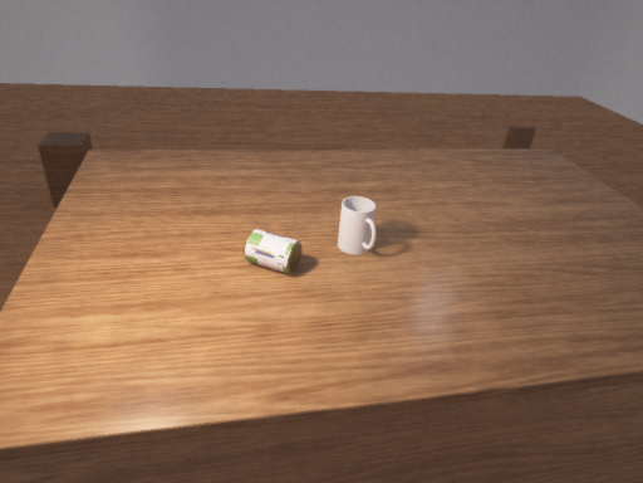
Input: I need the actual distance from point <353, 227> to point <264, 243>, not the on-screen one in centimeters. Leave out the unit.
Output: 21.2
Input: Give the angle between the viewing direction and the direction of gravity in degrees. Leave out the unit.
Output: 58
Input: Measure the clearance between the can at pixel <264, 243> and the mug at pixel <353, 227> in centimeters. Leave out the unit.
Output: 11.4
